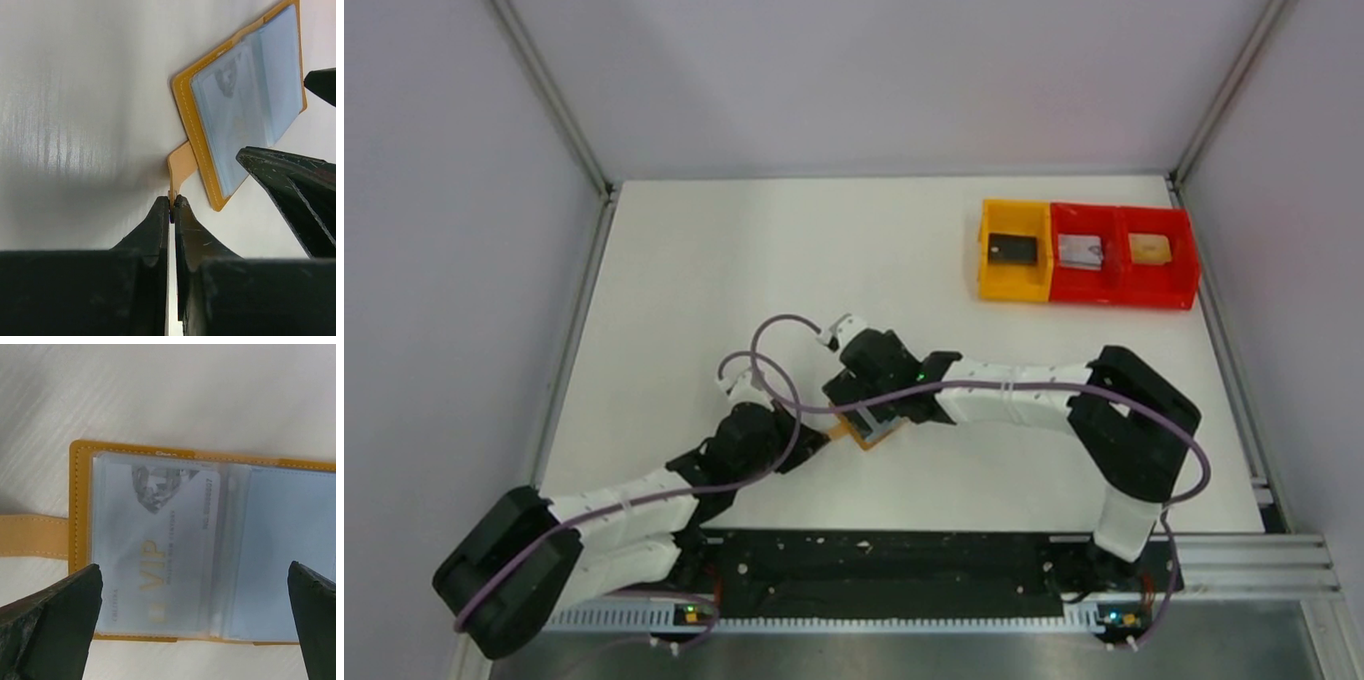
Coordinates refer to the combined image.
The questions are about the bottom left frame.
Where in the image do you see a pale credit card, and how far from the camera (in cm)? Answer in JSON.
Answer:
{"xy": [158, 549], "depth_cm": 16.6}

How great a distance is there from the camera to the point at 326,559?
170mm

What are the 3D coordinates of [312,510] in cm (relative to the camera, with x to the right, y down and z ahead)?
(7.5, -0.1, 16.5)

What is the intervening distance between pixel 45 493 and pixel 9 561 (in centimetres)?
3.9

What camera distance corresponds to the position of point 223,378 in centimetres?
15.7

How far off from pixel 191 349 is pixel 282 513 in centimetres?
9.1

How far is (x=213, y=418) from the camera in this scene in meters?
0.160

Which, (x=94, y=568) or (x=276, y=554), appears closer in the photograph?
(x=94, y=568)

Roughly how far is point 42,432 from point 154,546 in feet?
0.248

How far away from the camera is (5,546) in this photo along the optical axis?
0.168m

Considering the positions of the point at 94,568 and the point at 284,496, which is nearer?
the point at 94,568

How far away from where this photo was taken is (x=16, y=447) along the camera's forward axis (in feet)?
0.537

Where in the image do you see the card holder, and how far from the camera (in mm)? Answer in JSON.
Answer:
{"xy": [225, 466], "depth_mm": 162}

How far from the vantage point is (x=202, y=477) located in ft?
0.526

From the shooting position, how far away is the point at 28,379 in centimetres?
15.9

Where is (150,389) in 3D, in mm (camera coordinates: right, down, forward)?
(-8, -58, 159)

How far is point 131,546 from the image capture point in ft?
0.545
